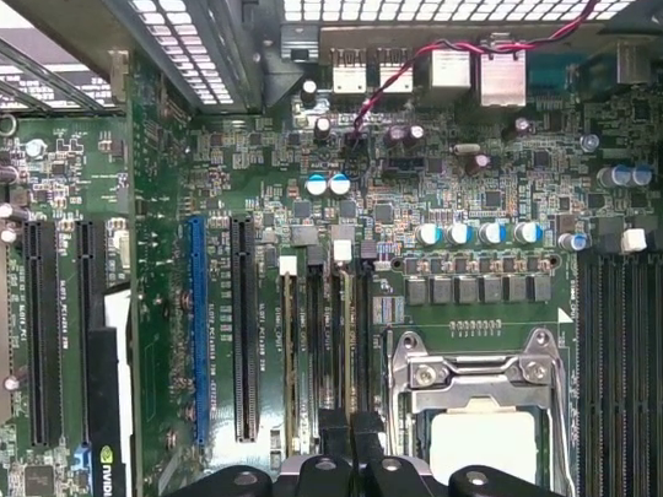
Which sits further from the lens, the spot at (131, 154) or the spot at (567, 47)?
spot at (567, 47)
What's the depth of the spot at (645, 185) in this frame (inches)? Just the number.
8.2
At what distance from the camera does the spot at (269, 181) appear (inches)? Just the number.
7.9
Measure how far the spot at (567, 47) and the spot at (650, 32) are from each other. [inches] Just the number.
1.0
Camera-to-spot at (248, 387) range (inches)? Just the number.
7.8
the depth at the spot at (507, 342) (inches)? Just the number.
8.1
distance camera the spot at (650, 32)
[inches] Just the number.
6.9
